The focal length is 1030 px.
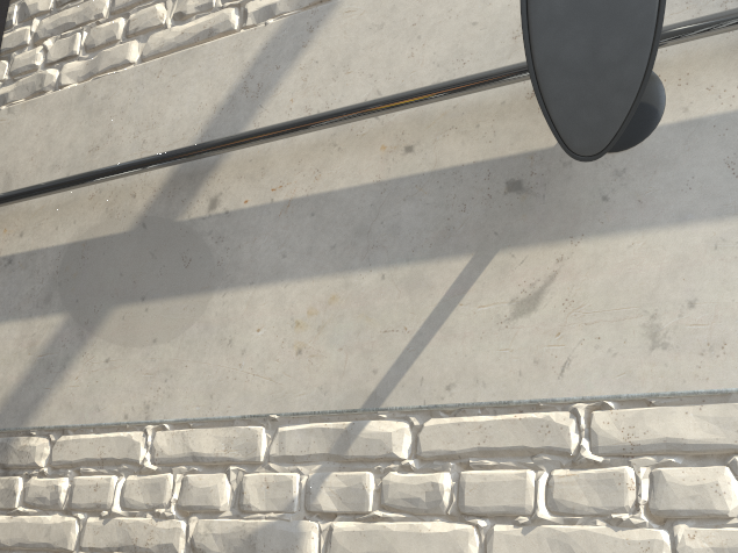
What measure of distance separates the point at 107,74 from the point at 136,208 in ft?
1.23

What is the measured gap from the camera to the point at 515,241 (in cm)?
156

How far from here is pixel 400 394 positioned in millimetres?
1597

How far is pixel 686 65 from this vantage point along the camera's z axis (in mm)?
1489

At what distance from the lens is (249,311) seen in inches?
71.4

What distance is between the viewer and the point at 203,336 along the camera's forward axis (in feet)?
6.09

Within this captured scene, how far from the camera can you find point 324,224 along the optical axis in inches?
69.8

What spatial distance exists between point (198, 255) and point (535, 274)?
69 cm

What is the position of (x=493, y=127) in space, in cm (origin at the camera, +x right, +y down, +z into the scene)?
(20, -24, 164)

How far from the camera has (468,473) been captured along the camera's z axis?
1500 millimetres

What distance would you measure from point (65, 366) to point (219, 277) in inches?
16.1

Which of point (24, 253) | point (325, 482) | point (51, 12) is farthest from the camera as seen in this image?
point (51, 12)

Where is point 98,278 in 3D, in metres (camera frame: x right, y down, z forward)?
(-0.55, 0.00, 2.06)

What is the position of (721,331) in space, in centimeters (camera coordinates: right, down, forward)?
(46, 7, 136)

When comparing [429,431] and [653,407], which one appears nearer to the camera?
[653,407]

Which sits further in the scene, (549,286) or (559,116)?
(549,286)

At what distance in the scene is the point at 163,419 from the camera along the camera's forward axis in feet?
6.08

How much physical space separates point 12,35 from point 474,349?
1576mm

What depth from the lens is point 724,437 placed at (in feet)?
4.34

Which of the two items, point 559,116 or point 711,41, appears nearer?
point 559,116

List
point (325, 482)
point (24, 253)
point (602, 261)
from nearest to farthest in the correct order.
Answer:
point (602, 261) → point (325, 482) → point (24, 253)

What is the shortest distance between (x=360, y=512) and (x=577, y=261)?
19.7 inches

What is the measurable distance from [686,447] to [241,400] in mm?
752
